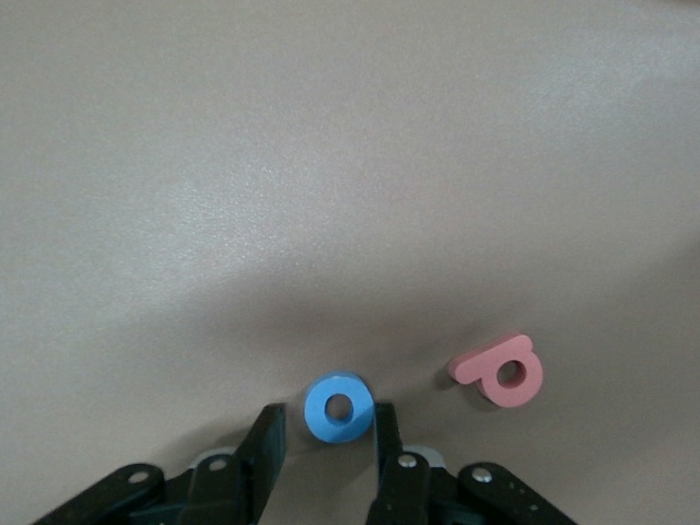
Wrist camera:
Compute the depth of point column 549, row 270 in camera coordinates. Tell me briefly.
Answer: From the lens, point column 549, row 270 is about 16.9 cm away.
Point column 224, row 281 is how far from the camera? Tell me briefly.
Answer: The distance from the camera to point column 224, row 281 is 15.5 cm.
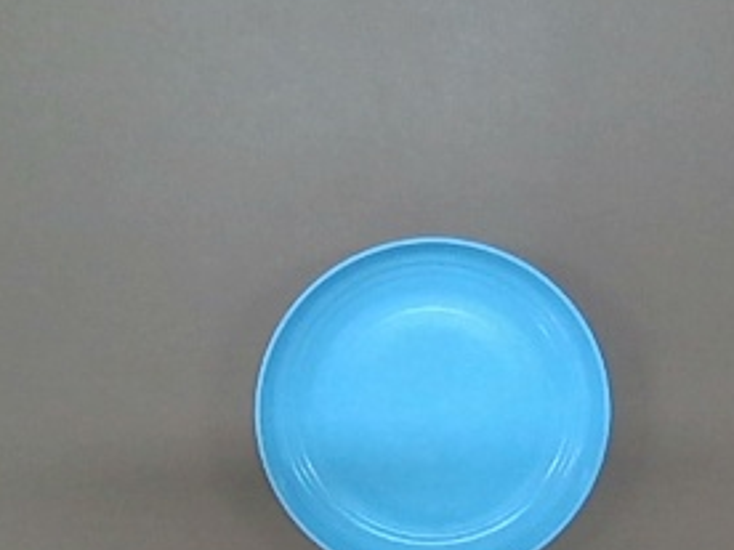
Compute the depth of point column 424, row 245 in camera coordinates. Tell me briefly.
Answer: From the lens, point column 424, row 245 is about 56.8 cm away.
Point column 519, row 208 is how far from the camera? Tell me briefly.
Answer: The distance from the camera to point column 519, row 208 is 58.5 cm.
